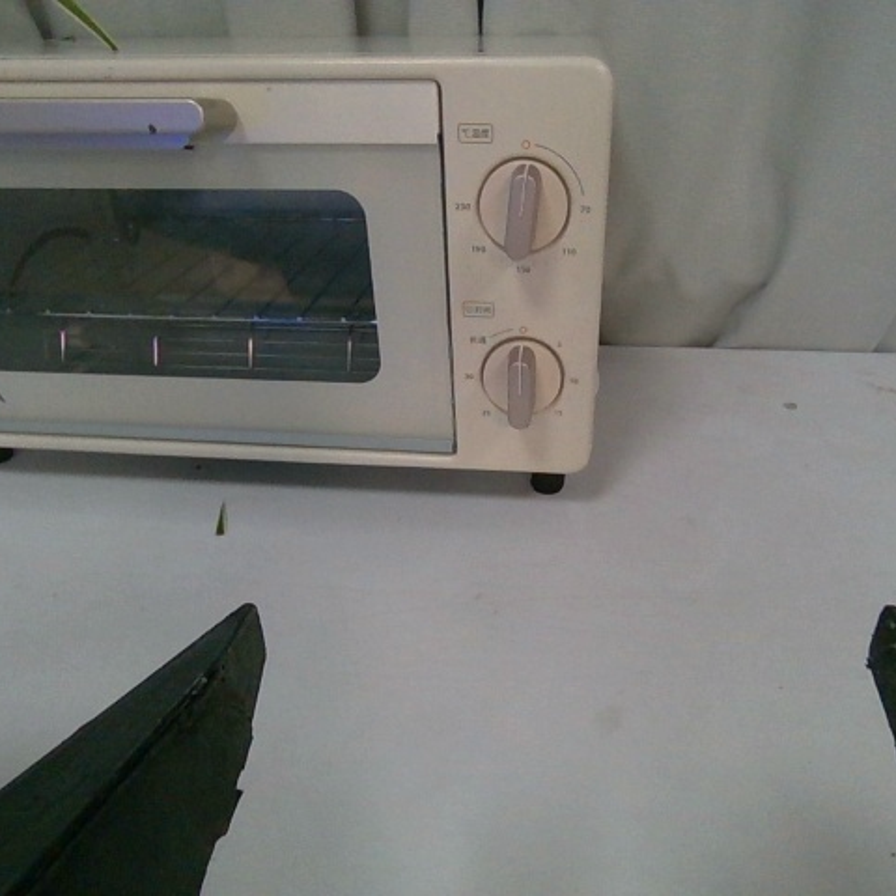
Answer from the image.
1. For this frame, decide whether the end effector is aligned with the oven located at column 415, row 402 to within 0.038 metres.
No
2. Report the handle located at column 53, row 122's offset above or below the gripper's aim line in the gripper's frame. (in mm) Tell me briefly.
The gripper should go 40 millimetres up.
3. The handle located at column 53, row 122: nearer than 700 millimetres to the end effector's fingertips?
Yes
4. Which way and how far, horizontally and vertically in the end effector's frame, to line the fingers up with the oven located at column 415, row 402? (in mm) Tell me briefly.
Move 44 millimetres left and 82 millimetres down.
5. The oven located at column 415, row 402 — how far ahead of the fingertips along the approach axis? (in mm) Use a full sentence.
The gripper's remaining advance to be level with the oven located at column 415, row 402 is 236 millimetres.
